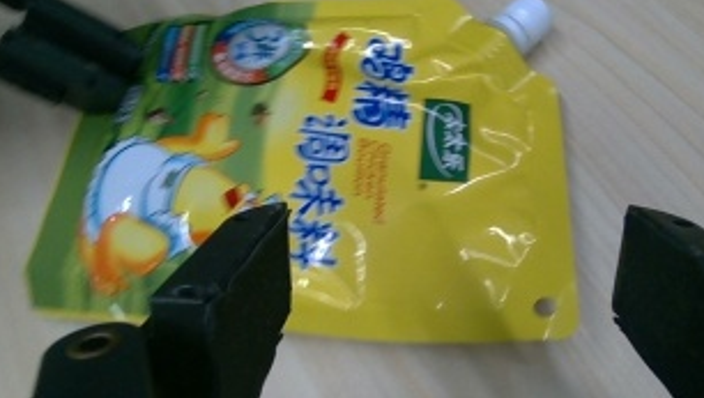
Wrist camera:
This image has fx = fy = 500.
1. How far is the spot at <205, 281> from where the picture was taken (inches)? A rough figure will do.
I'd say 3 inches.
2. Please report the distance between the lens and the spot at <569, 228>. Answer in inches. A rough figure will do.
7 inches, roughly.
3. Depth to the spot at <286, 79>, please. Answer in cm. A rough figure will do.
About 20 centimeters from the camera.
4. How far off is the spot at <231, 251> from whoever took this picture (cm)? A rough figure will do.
It's 8 centimeters away.
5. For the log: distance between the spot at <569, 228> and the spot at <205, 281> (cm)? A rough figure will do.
About 14 centimeters.
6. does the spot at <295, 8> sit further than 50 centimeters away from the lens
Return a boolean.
false
